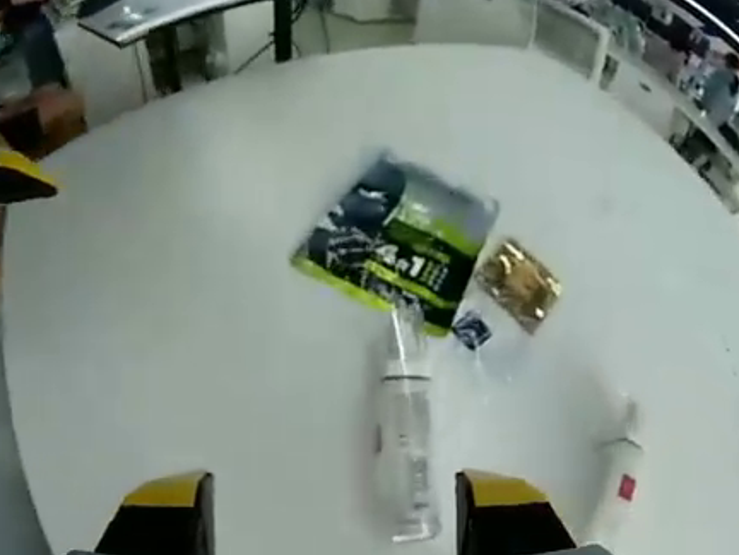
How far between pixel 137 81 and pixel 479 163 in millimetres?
1664

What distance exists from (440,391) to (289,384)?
89 mm

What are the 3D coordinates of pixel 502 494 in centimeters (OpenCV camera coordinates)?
(3.8, 5.7, 8.1)

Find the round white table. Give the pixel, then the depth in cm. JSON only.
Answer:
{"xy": [187, 297], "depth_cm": 21.9}

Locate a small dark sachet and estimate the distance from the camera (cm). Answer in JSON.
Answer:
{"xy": [472, 329], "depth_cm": 23.3}

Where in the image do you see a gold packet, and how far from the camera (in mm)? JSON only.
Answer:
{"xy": [519, 283], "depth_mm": 263}

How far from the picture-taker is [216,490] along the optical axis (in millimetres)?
154

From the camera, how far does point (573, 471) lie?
0.183 meters

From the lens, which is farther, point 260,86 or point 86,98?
point 86,98

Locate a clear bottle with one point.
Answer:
(399, 441)

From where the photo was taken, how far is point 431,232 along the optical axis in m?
0.277

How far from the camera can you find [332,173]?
0.307 metres

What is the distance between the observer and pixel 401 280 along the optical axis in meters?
0.248

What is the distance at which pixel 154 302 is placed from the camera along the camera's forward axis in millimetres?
214

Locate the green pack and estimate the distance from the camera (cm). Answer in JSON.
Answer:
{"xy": [396, 245], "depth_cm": 26.4}

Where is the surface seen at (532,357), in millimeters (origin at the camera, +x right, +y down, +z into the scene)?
(114, 52, 228)

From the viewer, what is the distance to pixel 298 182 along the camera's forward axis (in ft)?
0.971

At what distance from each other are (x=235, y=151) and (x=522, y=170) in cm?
29.6

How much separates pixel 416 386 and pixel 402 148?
0.250 m

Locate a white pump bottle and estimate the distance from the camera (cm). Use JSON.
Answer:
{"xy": [618, 461], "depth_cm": 16.6}

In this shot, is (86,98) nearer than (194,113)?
No

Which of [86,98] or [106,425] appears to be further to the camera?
[86,98]

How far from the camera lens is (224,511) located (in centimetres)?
14.8
